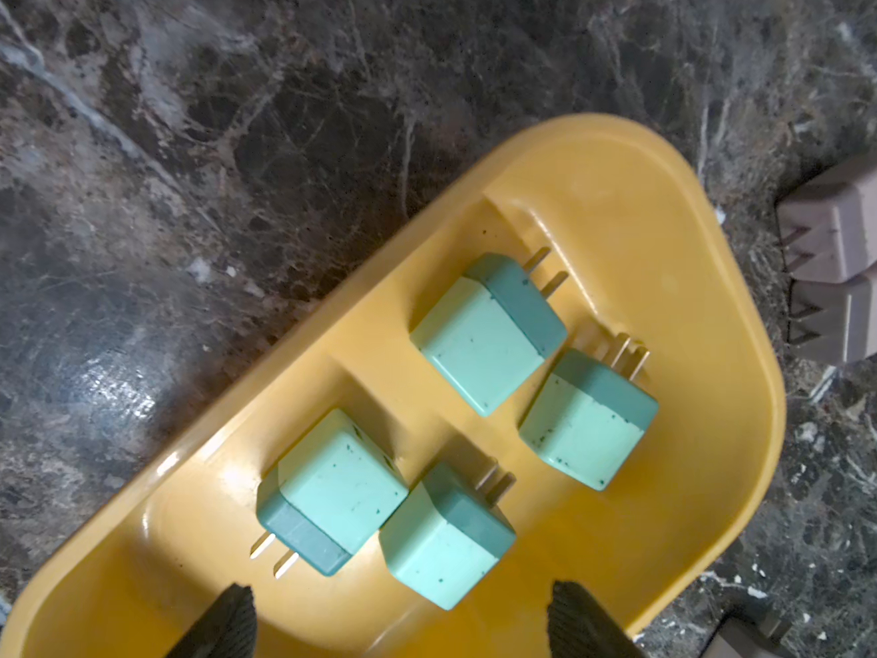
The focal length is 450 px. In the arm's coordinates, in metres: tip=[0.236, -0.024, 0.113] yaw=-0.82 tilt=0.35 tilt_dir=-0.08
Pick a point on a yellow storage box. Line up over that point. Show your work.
Yellow storage box: at (666, 293)
Where the gripper would land: (347, 452)
Error right in the image ≈ 0.118 m
Error up in the image ≈ 0.051 m
Image right, in the arm's axes = (cos(yaw), sin(yaw)) = (cos(-0.82), sin(-0.82)) = (0.682, -0.731)
Image up, in the arm's axes = (-sin(yaw), cos(yaw)) = (0.731, 0.682)
Move = error right × image right + error up × image up = 0.118 × (0.682, -0.731) + 0.051 × (0.731, 0.682) = (0.118, -0.051) m
Goal = tip + move = (0.236, -0.024) + (0.118, -0.051) = (0.354, -0.075) m
Distance to move = √(0.118² + (-0.051)²) = 0.129 m
Lined up before the move (within 0.02 m)? 0.129 ≥ 0.02, so no
